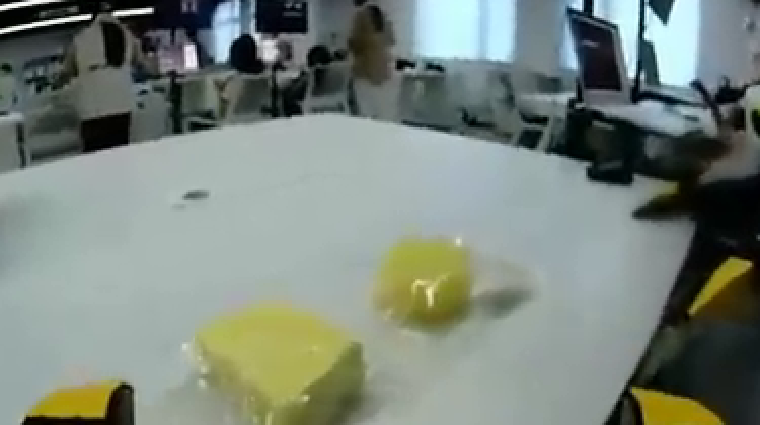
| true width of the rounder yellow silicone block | 7.9 cm |
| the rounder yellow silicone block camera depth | 32.9 cm |
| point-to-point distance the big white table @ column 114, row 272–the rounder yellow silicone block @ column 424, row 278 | 31.9 cm |
